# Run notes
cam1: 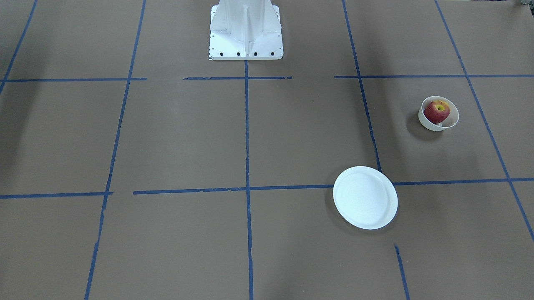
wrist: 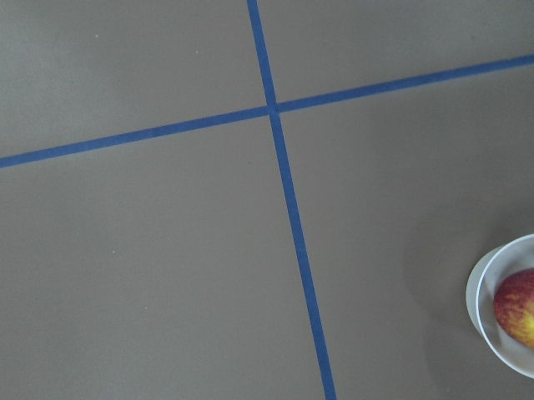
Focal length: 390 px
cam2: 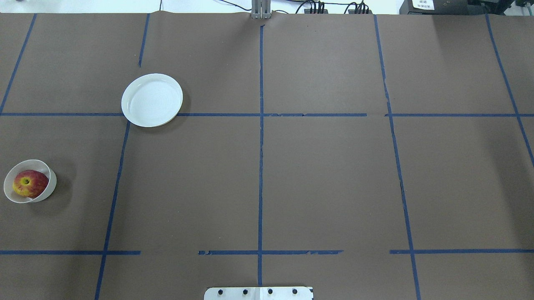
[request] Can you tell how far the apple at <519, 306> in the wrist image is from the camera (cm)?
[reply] 33.6
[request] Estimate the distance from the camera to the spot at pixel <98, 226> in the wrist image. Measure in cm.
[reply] 37.8
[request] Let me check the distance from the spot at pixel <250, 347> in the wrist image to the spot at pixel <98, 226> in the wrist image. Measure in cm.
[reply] 18.9
